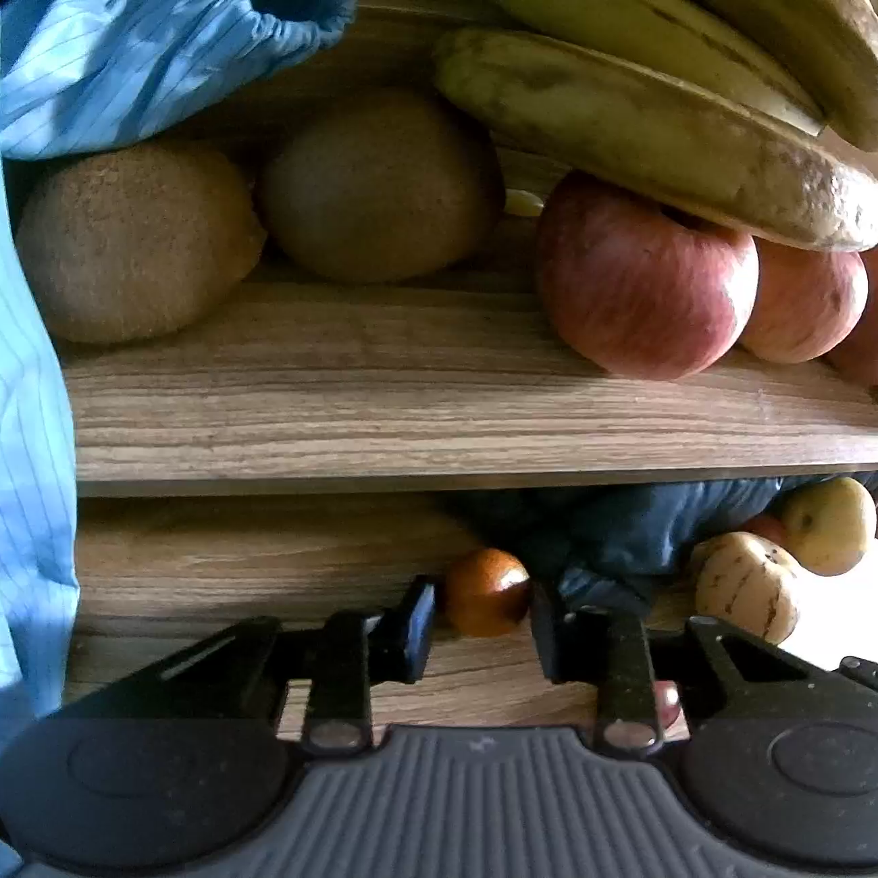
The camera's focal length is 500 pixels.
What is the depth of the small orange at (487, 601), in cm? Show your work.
True size ≈ 2.6 cm
Endpoints: (487, 548), (487, 637)
Size in pixels = 637 − 548 = 89 px
Depth = focal length × true size / size in pixels = 500 × 2.6 / 89 = 14.6 cm
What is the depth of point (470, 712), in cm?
15.5
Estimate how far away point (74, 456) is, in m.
0.088
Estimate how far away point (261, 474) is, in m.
0.104
